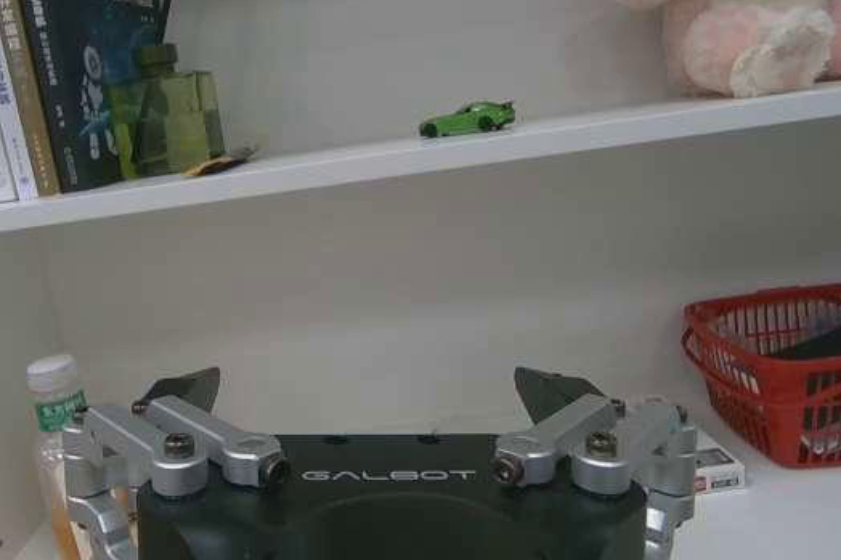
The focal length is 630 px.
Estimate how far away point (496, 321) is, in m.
0.729
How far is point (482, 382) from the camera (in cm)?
74.4
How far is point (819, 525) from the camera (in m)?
0.508
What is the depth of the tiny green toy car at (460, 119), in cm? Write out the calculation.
Physical size ≈ 7.9 cm
Edges: (422, 123), (516, 114)
Size in pixels = √((516 − 422)² + (123 − 114)²) = 94 px
Distance from the camera = focal length × physical size ÷ size in pixels = 630 × 7.9 ÷ 94 = 52.9 cm
